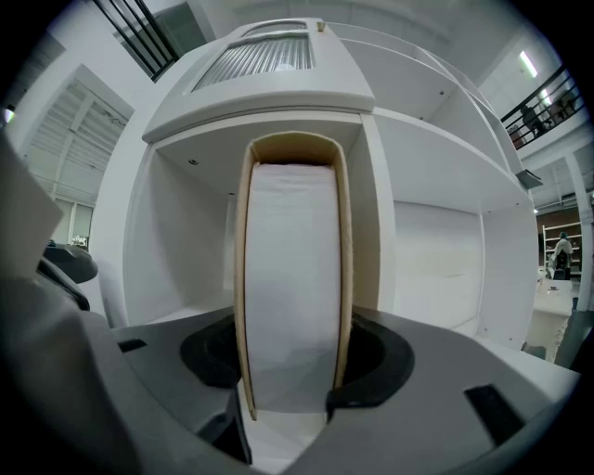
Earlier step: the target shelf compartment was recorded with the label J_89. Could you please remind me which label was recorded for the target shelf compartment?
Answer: J_89
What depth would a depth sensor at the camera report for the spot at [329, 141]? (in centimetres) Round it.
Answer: I'd estimate 7 centimetres.
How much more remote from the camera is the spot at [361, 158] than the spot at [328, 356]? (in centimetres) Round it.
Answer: Looks like 6 centimetres.
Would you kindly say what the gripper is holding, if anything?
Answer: It is holding what looks like a thick book with a tan cover, gripped between its two black-tipped jaws.
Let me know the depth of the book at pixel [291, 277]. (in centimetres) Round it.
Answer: 7 centimetres or so.
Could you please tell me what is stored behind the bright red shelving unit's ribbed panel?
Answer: The shelving unit is actually white rather than red, and I can't make out what is behind its panel.
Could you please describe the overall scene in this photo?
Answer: A wide, fisheye view shows a grey gripper in front of a white shelving unit with open compartments and a ribbed panel near the top. A thick block of white pages with a tan cover is held upright in the middle. Behind the unit there is a bright indoor space with dark railings, and a person is visible in the distance on the right.
